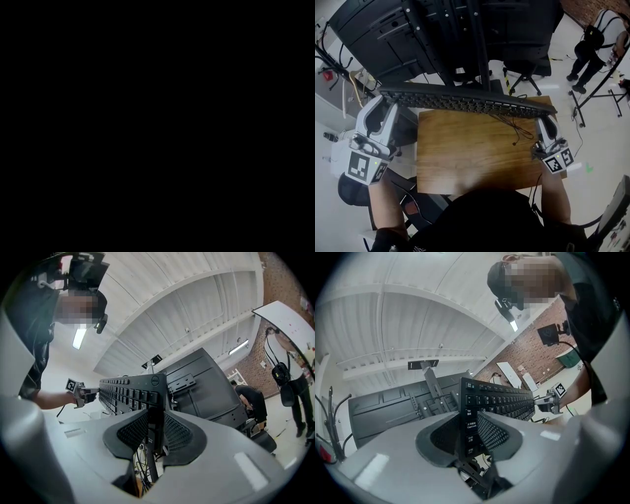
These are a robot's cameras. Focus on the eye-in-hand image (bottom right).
line length the spot at pixel (487,438) to the keyboard at (496,402): 0.07 m.
the keyboard at (496,402) depth (from camera): 0.14 m.
further back: the spot at pixel (500,341) or the spot at pixel (459,439): The spot at pixel (500,341).
estimated depth of the spot at pixel (487,438): 0.08 m.
the spot at pixel (480,358) vs the spot at pixel (468,318) closest: The spot at pixel (468,318).
real distance the spot at pixel (480,358) to the spot at pixel (468,318): 2.43 m.
distance between the spot at pixel (459,439) and the spot at pixel (476,353): 3.52 m.
the spot at pixel (503,339) camera distance: 3.33 m.
